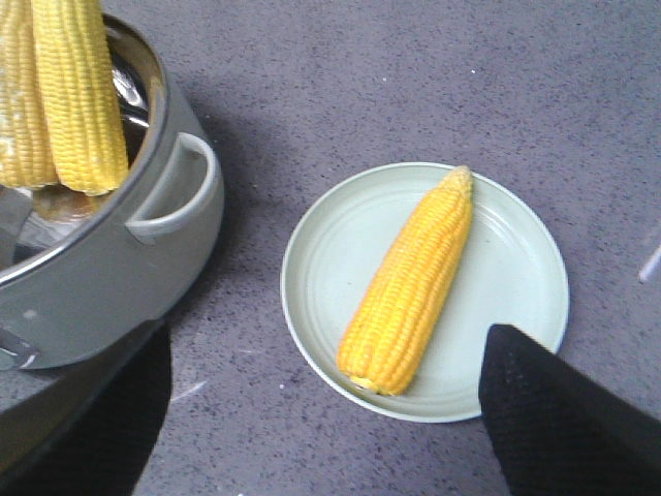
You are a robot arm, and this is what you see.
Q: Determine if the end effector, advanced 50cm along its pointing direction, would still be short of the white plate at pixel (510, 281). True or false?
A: false
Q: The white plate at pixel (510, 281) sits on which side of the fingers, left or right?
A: Right, no doubt.
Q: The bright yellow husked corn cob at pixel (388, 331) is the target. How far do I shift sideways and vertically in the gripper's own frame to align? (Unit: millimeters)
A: It's 38mm right and 104mm down in the gripper's frame.
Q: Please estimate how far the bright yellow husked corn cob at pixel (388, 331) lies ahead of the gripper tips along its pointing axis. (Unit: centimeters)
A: Roughly 17.9cm.
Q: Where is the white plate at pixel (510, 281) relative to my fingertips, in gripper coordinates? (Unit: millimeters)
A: In the end effector's own frame, reaching the white plate at pixel (510, 281) takes a move of 132mm right, 96mm down and 231mm forward.
